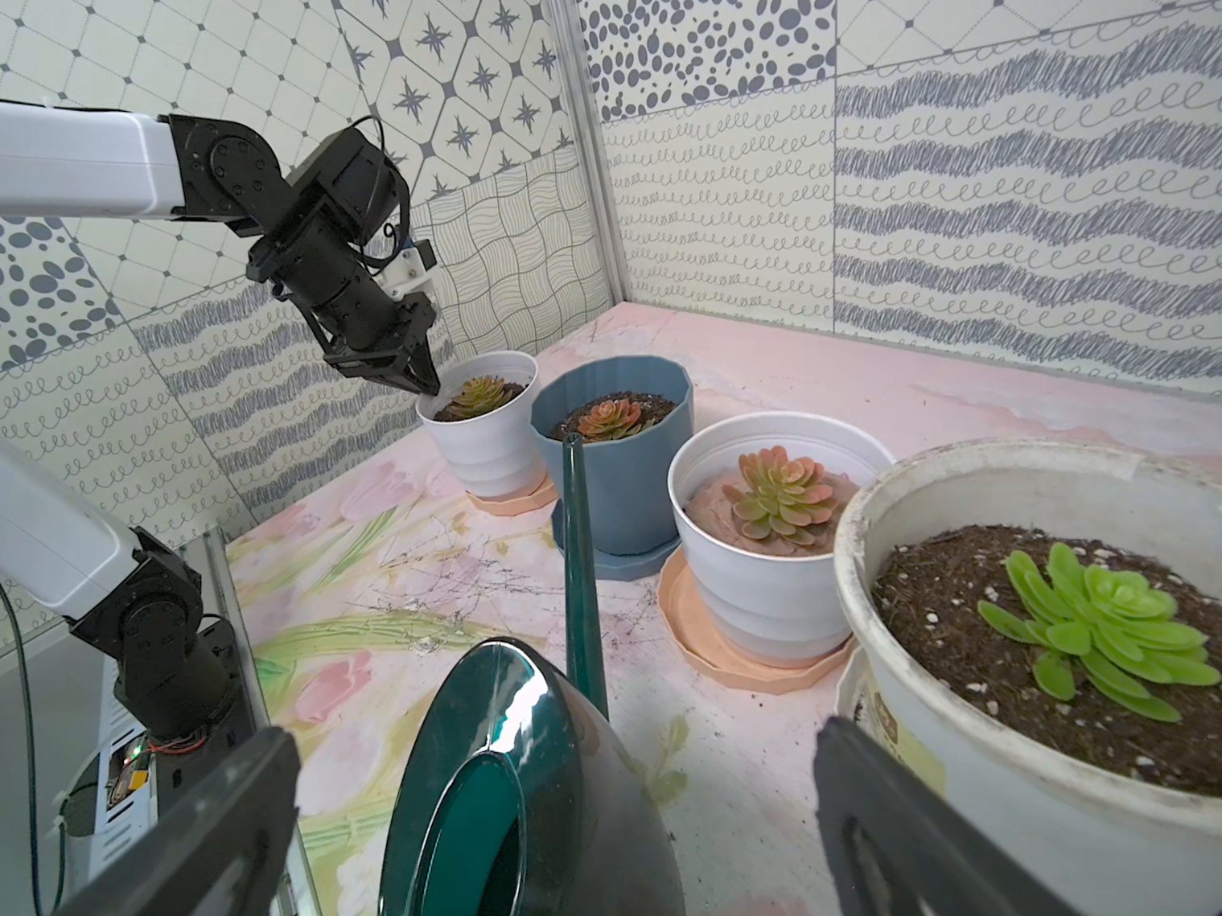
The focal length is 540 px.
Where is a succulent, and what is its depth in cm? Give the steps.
Position in the image: (783, 503)
Opposite edges: (761, 539), (795, 459)
Span in pixels = √((795 - 761)² + (539 - 459)²) = 87 px
Physical span ≈ 4.9 cm
Distance = focal length · physical span / span in pixels = 540 · 4.9 / 87 = 30.4 cm
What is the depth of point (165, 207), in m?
0.35
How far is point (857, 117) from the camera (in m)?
0.57
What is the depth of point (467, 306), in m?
0.84
